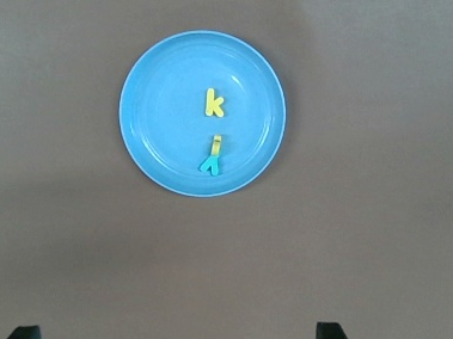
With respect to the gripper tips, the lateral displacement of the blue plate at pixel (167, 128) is 43 mm to the left.
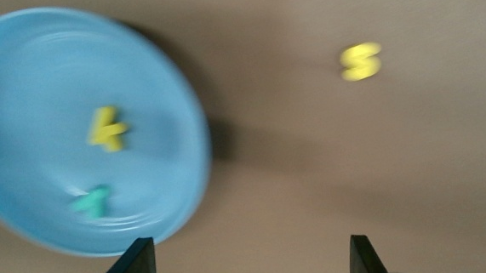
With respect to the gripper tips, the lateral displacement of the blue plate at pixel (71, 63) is 143 mm to the left.
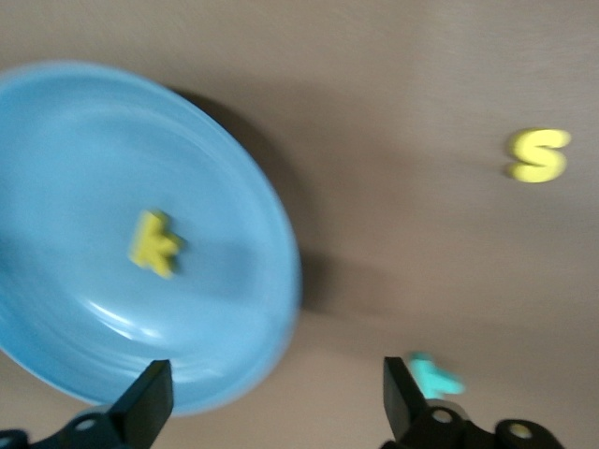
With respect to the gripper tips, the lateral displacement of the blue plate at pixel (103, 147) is 93 mm to the left.
